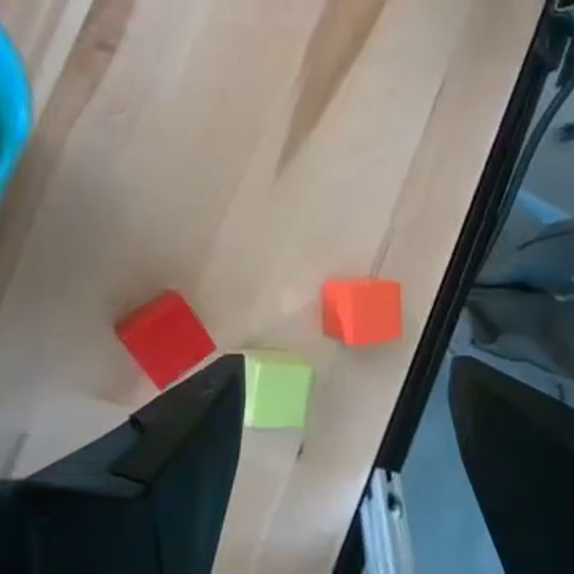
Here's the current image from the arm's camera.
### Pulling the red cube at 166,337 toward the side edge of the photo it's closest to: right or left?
left

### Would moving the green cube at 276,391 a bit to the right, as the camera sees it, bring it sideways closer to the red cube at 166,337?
no

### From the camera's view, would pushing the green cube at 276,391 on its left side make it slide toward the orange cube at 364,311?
yes

